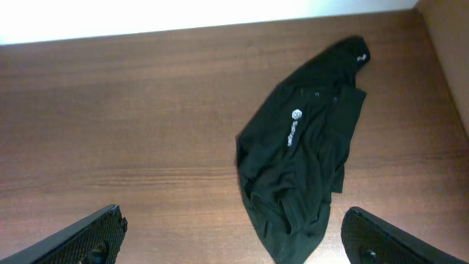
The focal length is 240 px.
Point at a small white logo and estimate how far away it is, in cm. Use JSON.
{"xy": [297, 114], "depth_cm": 55.5}
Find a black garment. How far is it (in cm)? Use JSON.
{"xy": [295, 136], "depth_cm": 53.0}
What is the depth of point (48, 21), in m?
0.603
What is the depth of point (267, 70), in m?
0.609
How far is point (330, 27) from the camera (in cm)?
64.4
